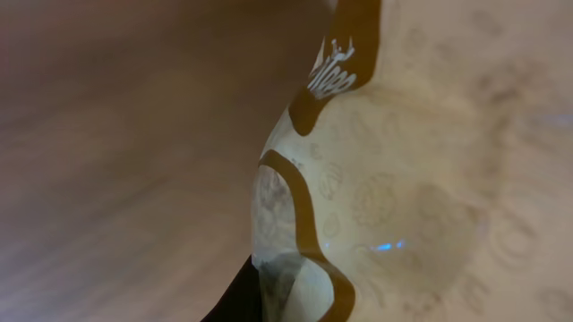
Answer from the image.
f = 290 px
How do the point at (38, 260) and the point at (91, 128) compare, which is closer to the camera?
The point at (38, 260).

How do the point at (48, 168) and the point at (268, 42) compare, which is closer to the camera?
The point at (48, 168).

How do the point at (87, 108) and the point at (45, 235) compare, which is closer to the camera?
The point at (45, 235).

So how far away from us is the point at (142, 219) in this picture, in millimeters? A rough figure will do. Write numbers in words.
Two hundred seventy-six millimetres.

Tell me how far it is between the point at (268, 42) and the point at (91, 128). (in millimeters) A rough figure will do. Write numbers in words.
Two hundred thirty-one millimetres.

